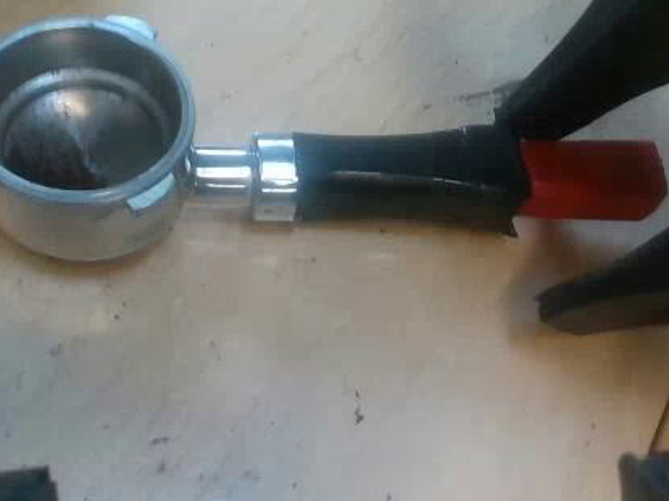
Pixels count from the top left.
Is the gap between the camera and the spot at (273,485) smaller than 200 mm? nope
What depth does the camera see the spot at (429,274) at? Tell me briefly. It's roughly 301 mm from the lens.
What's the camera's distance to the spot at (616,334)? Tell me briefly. 307 mm, roughly.
